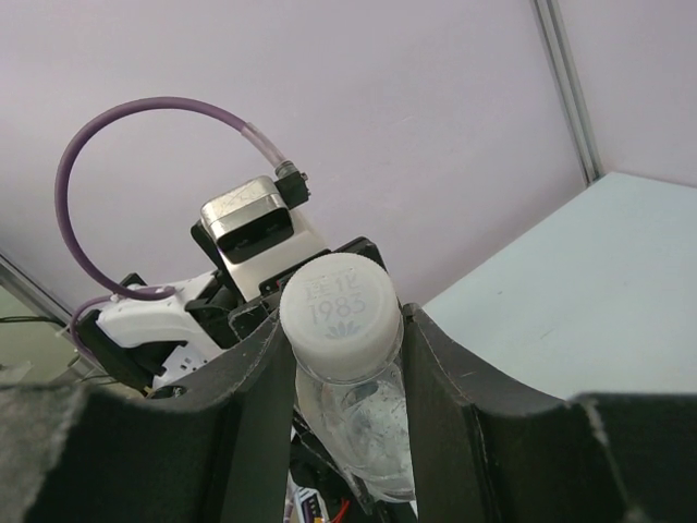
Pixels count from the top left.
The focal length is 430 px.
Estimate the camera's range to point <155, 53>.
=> ~639 mm
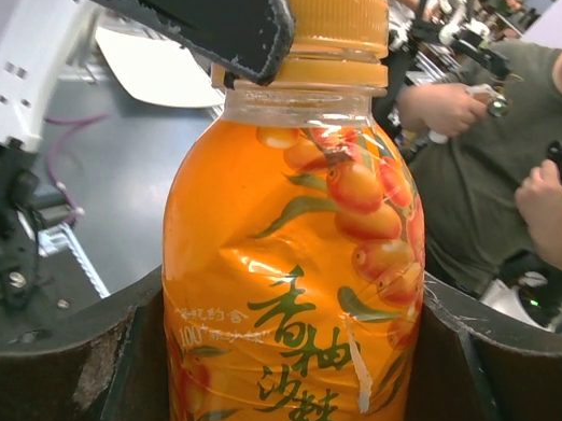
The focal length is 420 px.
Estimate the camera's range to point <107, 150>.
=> ~672 mm
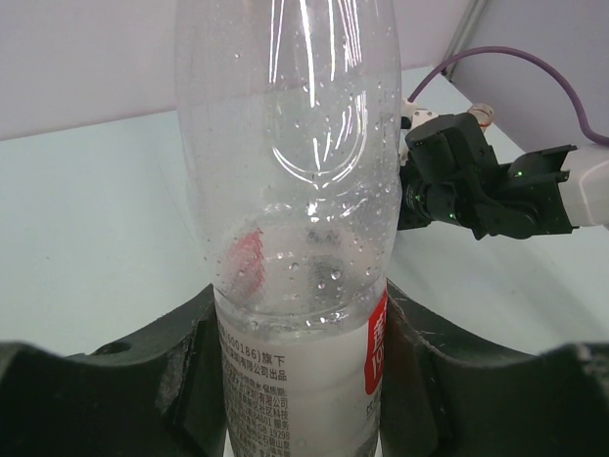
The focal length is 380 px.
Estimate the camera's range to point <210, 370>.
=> ~90 mm
